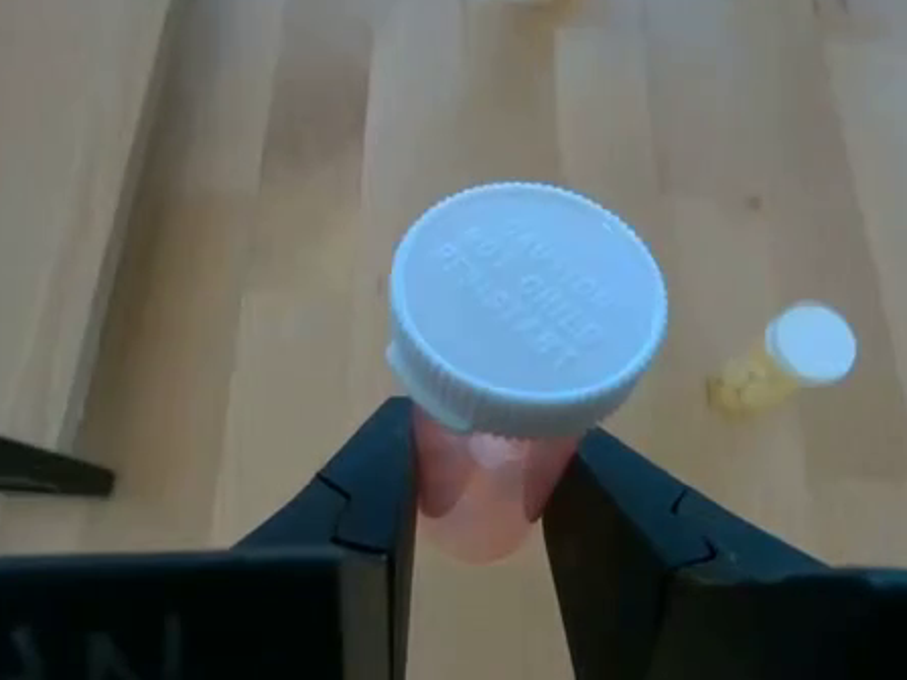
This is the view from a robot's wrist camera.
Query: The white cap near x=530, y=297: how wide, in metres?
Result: Around 0.028 metres, I'd say.
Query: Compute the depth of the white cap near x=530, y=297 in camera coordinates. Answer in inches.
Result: Its depth is about 2.7 inches.
